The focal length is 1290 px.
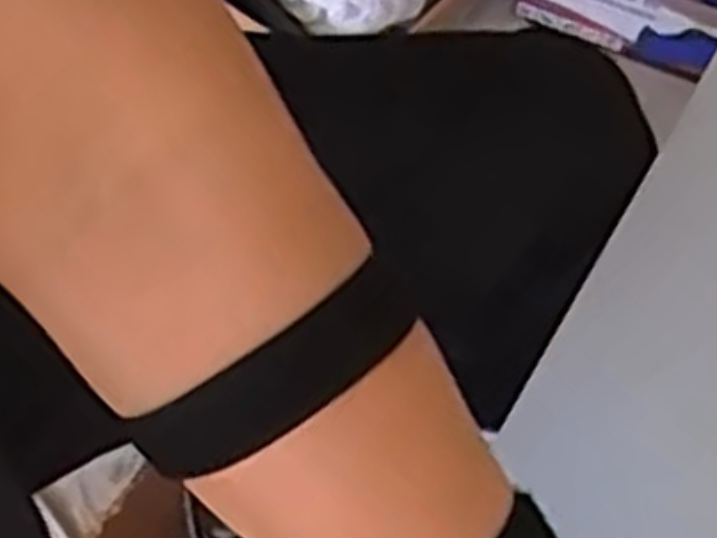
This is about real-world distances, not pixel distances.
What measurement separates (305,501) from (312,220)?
0.066m

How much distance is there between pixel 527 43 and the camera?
53.7 cm

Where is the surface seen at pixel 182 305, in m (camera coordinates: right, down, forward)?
(-0.041, 0.008, 0.306)

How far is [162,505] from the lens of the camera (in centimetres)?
88.3

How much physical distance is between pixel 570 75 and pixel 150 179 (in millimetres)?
286

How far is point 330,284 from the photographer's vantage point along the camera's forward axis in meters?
0.318

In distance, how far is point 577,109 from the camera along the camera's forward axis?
0.544 metres

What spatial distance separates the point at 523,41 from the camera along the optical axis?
538mm

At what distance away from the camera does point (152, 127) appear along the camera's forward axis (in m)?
0.281

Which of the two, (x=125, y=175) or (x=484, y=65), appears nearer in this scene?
(x=125, y=175)

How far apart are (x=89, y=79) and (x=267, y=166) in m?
0.049

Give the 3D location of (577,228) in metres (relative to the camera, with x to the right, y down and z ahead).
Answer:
(0.098, -0.018, 0.573)

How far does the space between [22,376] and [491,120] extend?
22.5 centimetres

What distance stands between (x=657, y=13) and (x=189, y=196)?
0.818 meters

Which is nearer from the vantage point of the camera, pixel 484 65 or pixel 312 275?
pixel 312 275

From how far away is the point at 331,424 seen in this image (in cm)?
30.4

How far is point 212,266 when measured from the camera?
303 mm

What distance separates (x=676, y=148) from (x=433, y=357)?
25.2 centimetres

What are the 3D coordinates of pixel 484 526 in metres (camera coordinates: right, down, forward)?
(0.032, 0.064, 0.329)

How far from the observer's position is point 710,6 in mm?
1006
